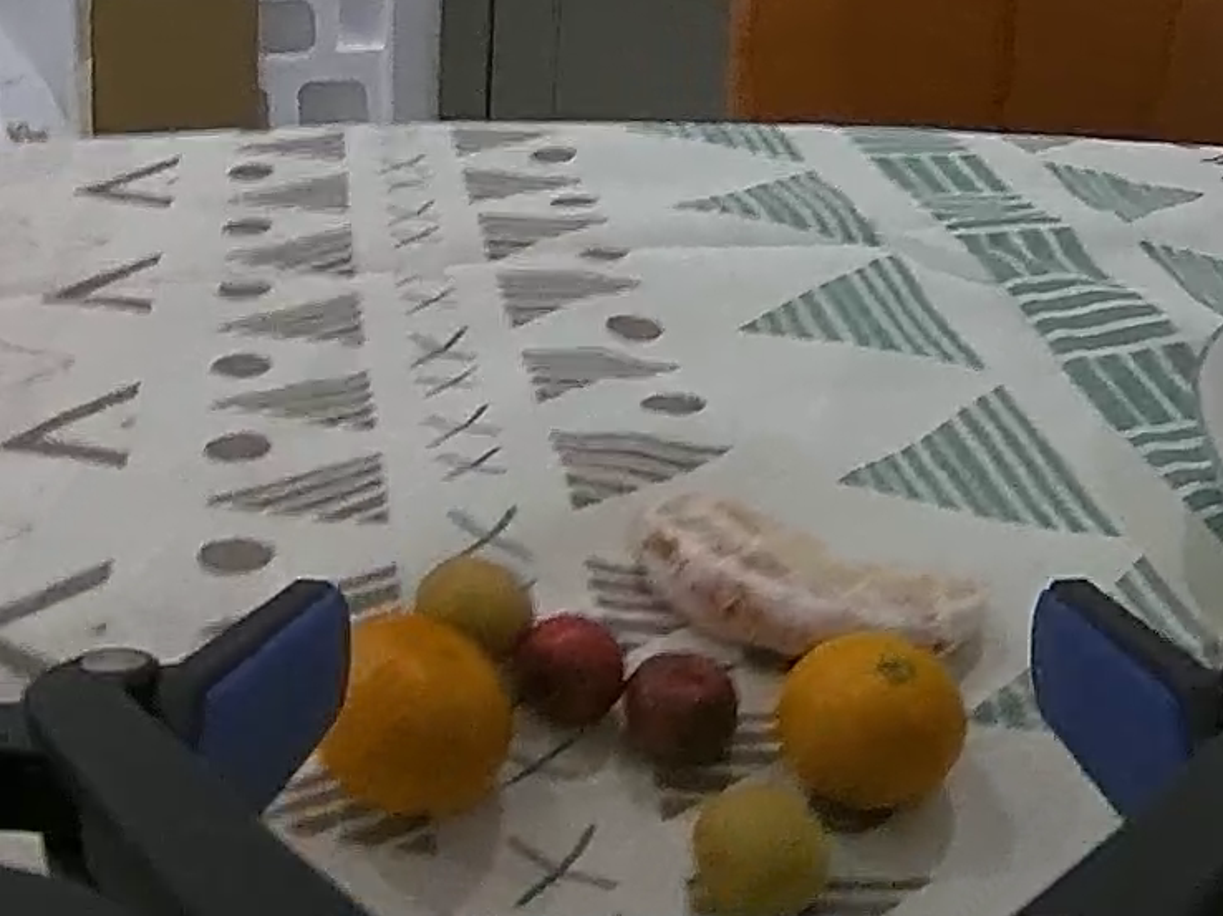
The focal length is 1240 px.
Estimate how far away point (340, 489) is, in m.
0.31
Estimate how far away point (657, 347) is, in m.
0.39
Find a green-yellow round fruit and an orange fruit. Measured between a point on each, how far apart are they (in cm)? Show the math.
Green-yellow round fruit: at (759, 847), depth ≈ 21.1 cm
Orange fruit: at (870, 719), depth ≈ 23.2 cm
Difference across the image ≈ 2.9 cm
Depth difference = 23.2 - 21.1 = 2.1 cm
Distance = √(difference across the image² + depth difference²) = √(2.9² + 2.1²) = 3.6 cm
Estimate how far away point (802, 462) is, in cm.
33.7
